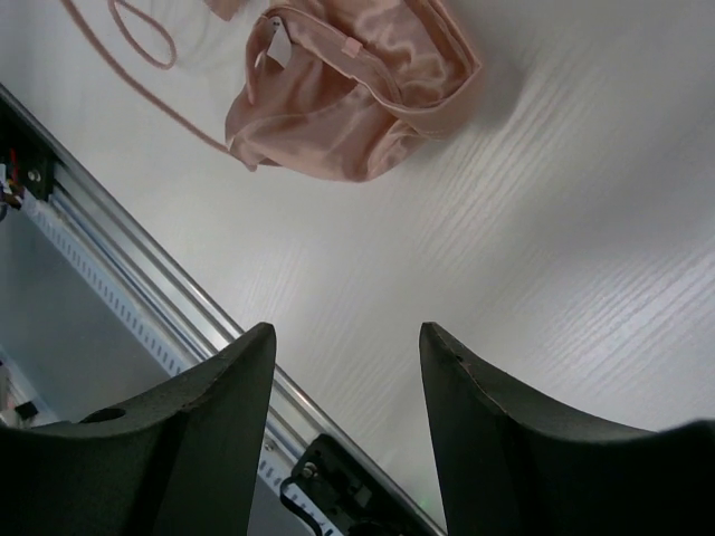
Distance from the jaw tips to the pale pink bra along the approach axis?
Options: 19.3 cm | 12.2 cm | 48.5 cm | 30.6 cm
12.2 cm
I need to line up with the pale pink bra. How far sideways?
left: 1.5 cm
